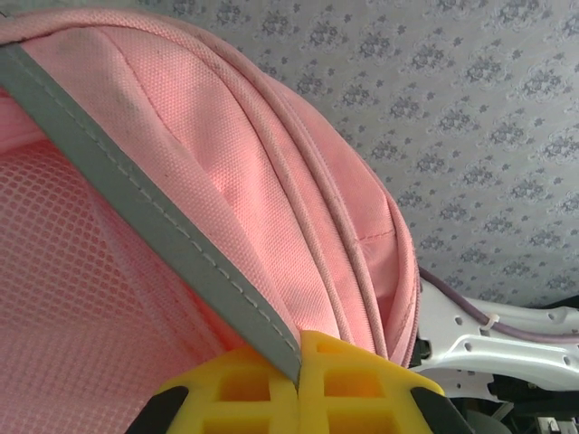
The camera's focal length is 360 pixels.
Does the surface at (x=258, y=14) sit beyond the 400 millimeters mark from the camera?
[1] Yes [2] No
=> [1]
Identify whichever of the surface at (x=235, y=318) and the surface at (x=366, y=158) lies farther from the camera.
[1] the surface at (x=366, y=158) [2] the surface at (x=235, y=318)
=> [1]
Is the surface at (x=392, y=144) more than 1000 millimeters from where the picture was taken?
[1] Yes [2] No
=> [2]
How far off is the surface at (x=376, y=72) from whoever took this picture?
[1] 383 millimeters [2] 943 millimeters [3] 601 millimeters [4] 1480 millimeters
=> [3]
